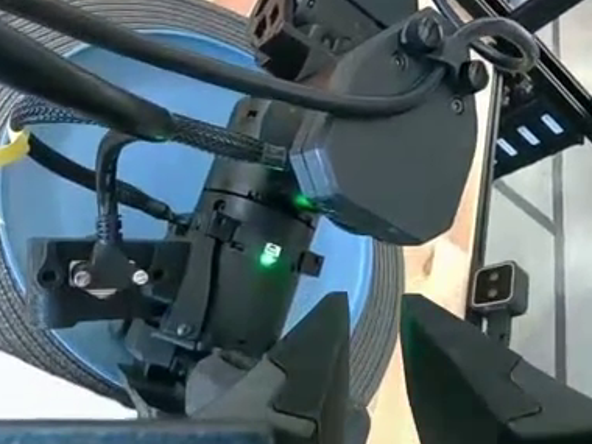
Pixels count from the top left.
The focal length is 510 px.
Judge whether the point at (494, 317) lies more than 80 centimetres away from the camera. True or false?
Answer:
false
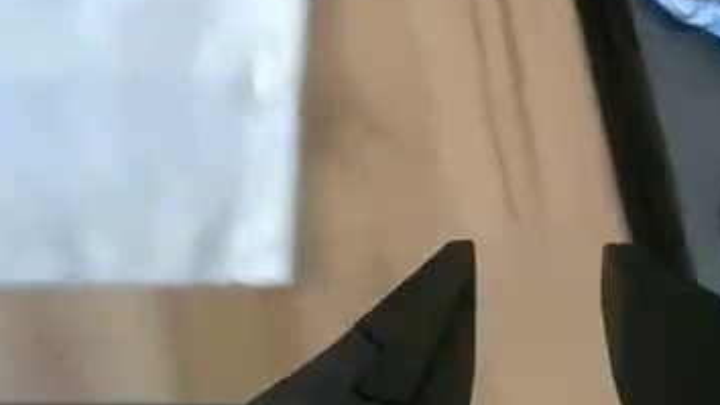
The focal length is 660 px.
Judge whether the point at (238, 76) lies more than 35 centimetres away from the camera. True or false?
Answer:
false
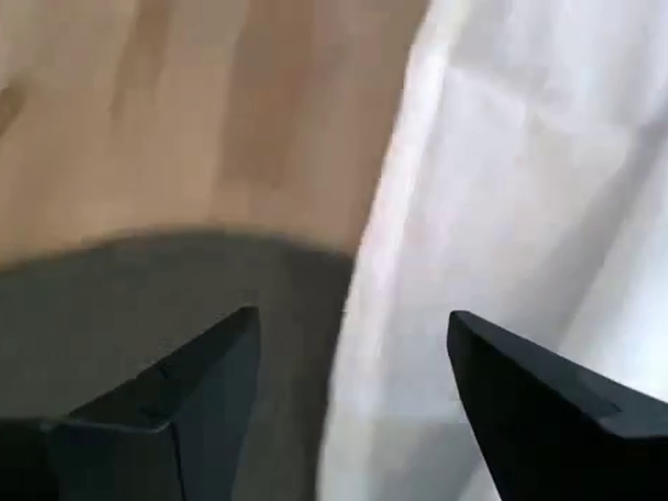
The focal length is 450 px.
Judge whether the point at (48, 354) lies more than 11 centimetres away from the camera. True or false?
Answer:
true
